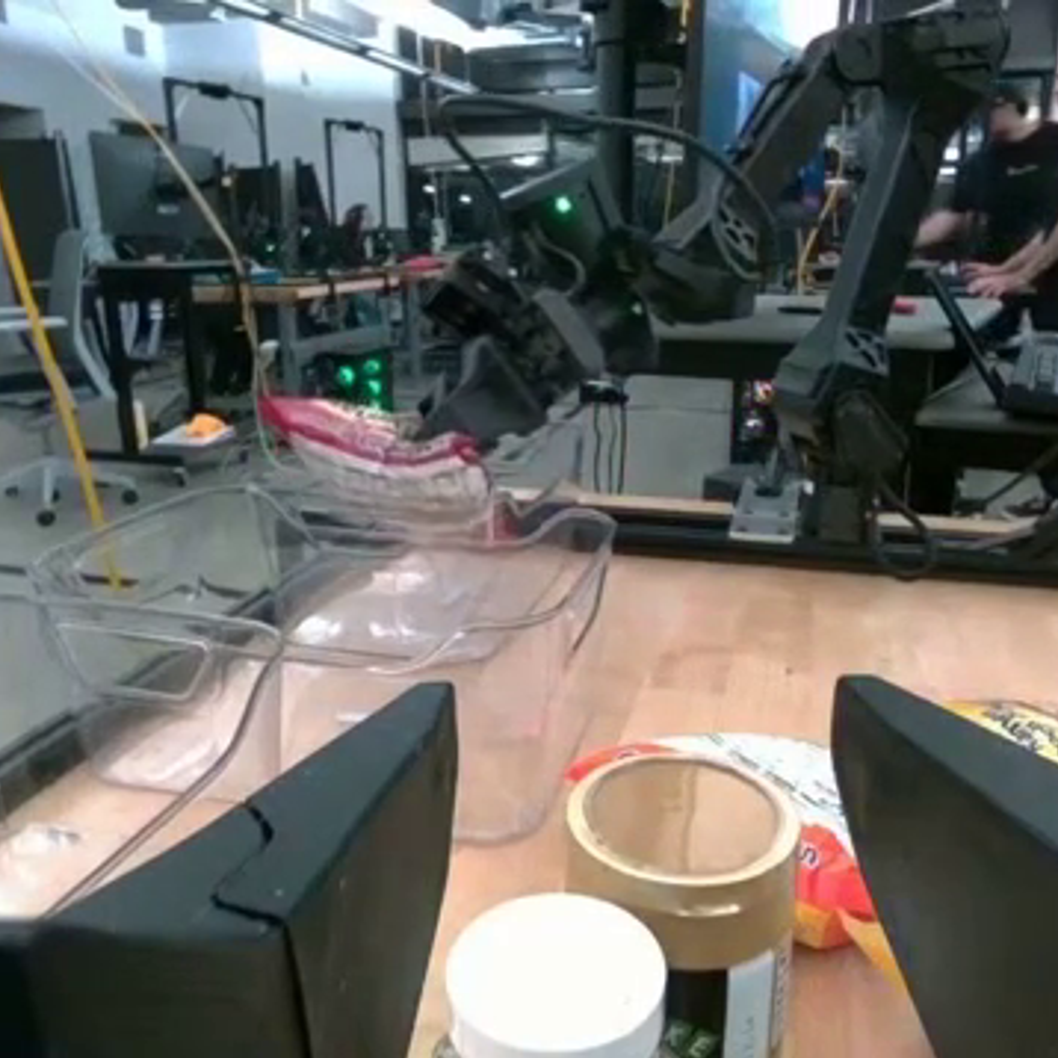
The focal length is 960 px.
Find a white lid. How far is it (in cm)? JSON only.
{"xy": [557, 961], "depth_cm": 19.2}
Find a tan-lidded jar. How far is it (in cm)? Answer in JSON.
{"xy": [681, 826], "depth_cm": 25.1}
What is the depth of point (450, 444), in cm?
55.6
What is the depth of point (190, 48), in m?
4.876
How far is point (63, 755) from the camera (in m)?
0.463
